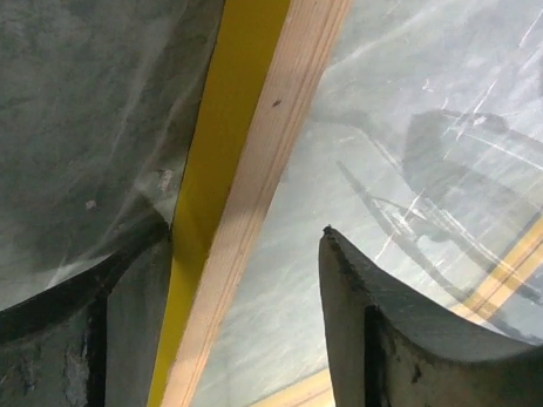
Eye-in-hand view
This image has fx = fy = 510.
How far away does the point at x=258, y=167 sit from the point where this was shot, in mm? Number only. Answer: 124
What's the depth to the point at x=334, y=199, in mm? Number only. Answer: 195
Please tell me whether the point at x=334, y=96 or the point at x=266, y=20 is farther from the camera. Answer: point at x=334, y=96
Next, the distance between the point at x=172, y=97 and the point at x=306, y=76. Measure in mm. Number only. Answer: 31
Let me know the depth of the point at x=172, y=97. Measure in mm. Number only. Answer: 116
